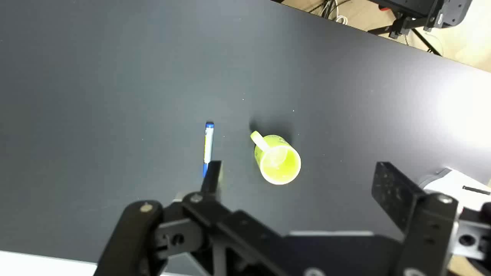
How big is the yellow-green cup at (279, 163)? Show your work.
Real size ≈ 11.3 cm
Endpoints: (268, 135), (287, 182)
Apparent size = √((287 − 268)² + (182 − 135)²) = 51 px
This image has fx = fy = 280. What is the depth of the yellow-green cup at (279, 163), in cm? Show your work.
Distance from the camera = focal length × real size / apparent size = 280 × 11.3 / 51 = 62.0 cm
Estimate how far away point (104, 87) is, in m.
0.589
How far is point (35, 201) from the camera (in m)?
0.635
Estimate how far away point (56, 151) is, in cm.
61.2
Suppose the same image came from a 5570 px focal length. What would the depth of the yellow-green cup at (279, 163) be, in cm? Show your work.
Distance from the camera = focal length × real size / apparent size = 5570 × 11.3 / 51 = 1234.1 cm
